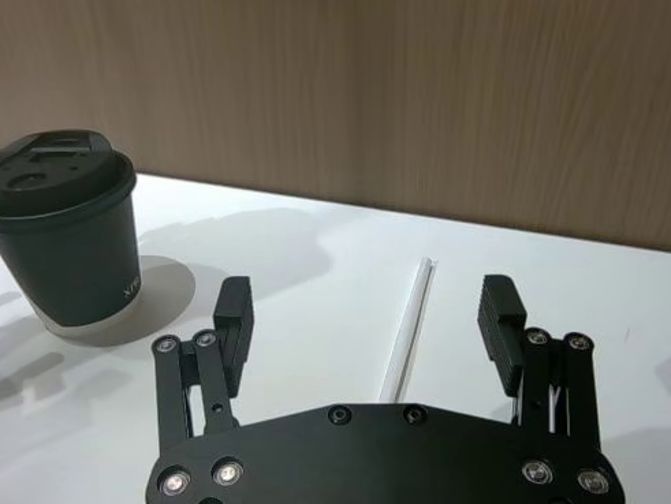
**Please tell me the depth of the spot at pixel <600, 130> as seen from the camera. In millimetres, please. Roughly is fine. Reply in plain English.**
Roughly 362 millimetres from the viewpoint.

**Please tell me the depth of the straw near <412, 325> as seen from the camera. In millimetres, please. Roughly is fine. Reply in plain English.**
Roughly 355 millimetres from the viewpoint.

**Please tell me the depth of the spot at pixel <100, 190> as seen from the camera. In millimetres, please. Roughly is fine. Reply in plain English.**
Roughly 293 millimetres from the viewpoint.

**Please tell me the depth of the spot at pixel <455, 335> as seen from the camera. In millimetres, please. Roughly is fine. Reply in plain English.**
Roughly 352 millimetres from the viewpoint.

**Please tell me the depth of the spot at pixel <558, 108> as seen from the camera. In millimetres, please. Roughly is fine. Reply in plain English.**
Roughly 364 millimetres from the viewpoint.

